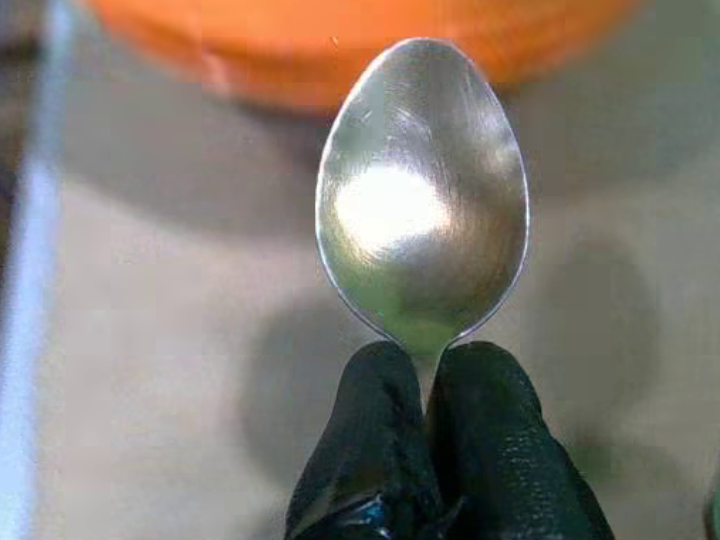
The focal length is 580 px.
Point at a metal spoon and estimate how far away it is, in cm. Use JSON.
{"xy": [422, 191], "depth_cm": 10.9}
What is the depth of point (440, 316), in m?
0.107
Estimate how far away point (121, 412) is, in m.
0.164
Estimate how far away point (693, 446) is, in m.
0.146
